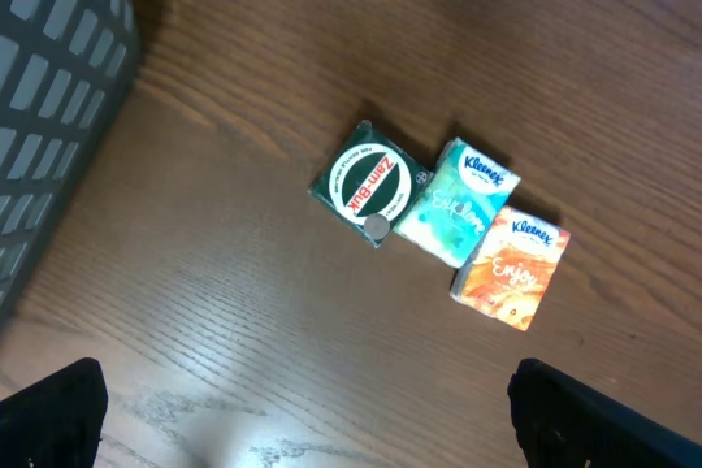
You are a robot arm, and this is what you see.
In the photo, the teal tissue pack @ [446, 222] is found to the right of the gripper.
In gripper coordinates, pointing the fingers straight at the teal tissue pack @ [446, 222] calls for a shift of 9.5 cm right and 4.4 cm down.
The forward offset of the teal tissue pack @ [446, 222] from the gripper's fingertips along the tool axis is 18.5 cm.
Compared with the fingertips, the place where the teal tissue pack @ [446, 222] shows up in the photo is higher.
